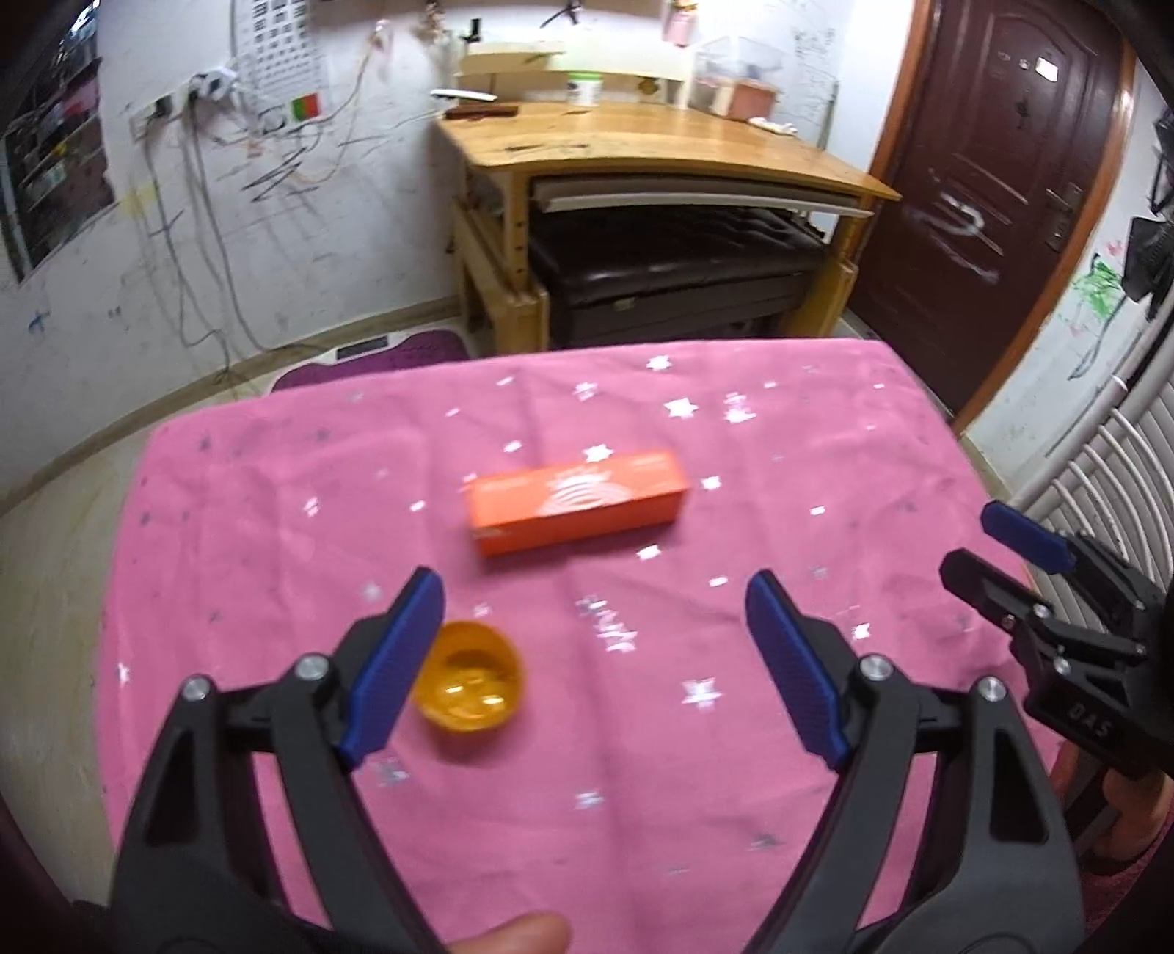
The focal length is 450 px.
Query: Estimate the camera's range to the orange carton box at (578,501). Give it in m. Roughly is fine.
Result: Approximately 0.18 m.
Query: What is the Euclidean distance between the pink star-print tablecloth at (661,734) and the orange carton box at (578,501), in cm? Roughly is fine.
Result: Approximately 10 cm.
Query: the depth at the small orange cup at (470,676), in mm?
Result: Approximately 157 mm.
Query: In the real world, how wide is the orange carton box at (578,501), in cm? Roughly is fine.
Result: Approximately 3 cm.
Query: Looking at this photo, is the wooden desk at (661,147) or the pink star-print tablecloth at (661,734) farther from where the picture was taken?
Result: The wooden desk.
